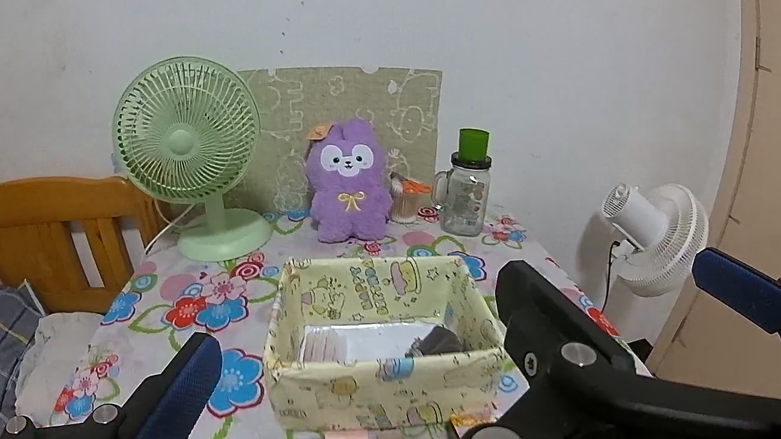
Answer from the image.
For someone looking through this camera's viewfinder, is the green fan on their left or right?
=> left
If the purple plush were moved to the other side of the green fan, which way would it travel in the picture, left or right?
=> left
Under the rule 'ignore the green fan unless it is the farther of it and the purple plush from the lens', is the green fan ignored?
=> yes
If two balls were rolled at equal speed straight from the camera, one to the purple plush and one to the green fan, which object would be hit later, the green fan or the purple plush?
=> the purple plush
